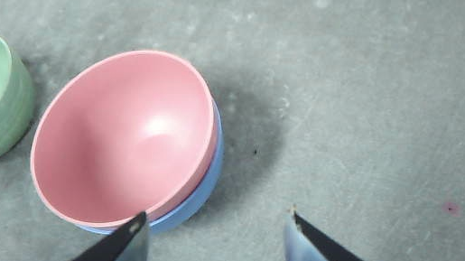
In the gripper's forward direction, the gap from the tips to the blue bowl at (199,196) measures 15cm.
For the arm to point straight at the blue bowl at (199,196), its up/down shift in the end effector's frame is 7cm down.
